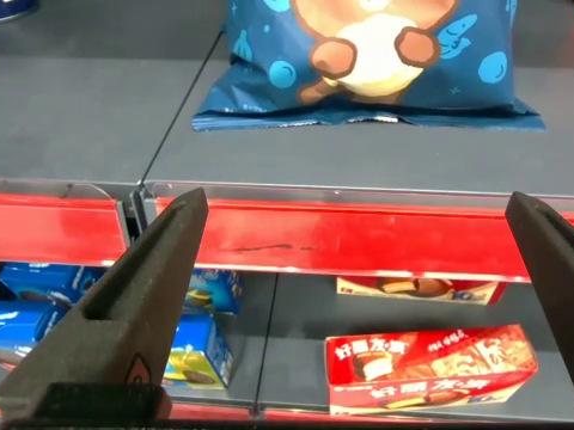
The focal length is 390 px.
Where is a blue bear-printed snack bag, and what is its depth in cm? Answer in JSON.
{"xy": [340, 61], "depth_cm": 20.9}
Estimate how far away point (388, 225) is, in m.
0.206
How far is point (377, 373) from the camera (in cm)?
44.3
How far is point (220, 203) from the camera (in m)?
0.207
